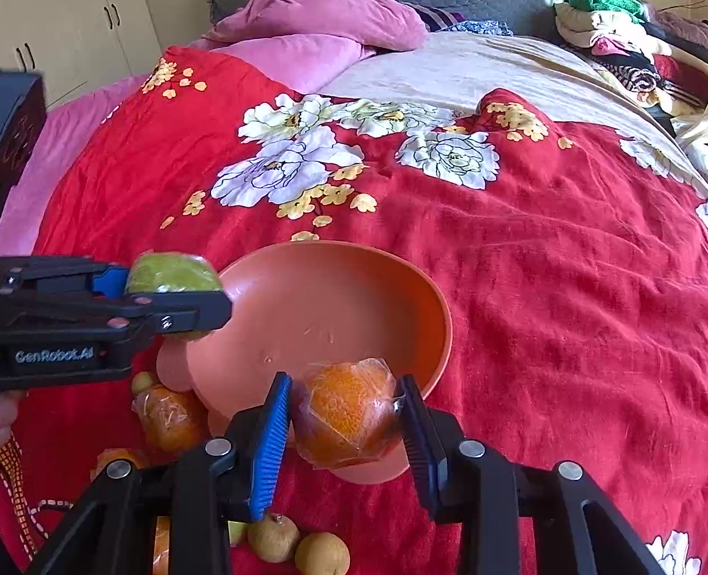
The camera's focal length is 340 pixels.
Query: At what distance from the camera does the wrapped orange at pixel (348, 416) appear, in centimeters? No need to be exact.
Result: 10 cm
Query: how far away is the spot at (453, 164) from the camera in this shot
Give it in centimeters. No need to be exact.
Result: 30 cm
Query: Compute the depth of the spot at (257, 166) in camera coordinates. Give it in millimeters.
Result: 352 mm
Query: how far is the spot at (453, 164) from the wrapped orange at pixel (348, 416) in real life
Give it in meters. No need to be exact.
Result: 0.28 m
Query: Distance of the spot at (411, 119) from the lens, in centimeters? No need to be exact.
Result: 41 cm
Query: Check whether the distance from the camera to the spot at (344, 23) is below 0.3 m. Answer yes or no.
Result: no
